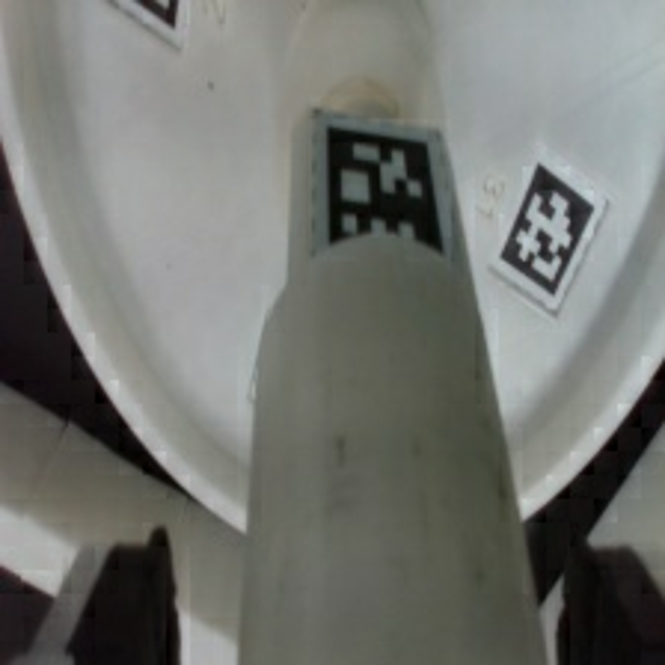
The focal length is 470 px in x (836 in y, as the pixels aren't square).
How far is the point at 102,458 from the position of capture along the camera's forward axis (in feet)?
0.613

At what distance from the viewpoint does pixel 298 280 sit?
7.5cm

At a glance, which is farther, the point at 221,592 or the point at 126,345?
the point at 221,592

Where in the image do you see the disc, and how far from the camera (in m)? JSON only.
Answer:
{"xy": [164, 238], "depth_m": 0.154}

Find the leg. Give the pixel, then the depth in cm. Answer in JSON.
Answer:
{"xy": [372, 417], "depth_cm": 6.0}

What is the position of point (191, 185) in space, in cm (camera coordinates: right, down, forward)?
(-4.6, -2.5, 14.8)

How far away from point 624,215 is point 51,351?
19.9cm

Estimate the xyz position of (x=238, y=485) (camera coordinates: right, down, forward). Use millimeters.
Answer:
(-38, 35, 183)

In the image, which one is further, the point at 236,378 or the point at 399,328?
the point at 236,378

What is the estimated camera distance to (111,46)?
0.442ft

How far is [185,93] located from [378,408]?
103 millimetres

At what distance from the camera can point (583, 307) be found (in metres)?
0.154

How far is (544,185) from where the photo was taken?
5.55 inches

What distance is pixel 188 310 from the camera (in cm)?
16.3

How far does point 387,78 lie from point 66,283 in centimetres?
10.6

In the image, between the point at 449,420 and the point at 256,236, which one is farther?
the point at 256,236

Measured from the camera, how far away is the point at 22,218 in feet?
0.521

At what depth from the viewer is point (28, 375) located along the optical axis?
0.181 m

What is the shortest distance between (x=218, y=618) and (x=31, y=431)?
81 mm
